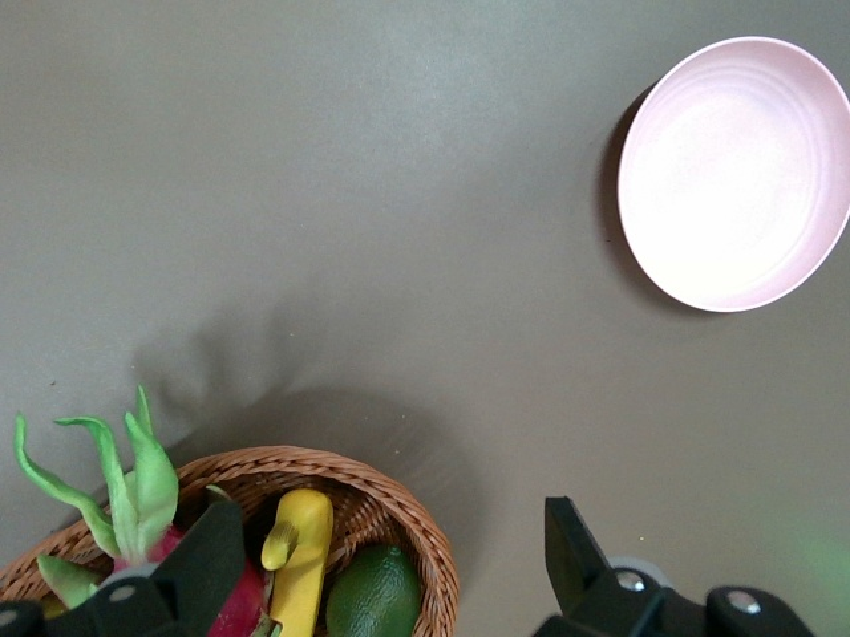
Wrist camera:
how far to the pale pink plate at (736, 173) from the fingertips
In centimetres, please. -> 38.6 cm
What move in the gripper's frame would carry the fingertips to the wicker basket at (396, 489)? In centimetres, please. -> 0.8 cm left, then 6.9 cm down, then 16.4 cm forward
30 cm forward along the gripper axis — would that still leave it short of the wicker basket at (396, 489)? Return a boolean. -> False
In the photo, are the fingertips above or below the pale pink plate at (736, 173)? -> Below
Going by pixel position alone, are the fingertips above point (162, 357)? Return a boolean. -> False
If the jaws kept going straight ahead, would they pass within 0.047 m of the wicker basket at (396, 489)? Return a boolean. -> False
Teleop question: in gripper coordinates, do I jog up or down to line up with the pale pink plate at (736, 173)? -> Up
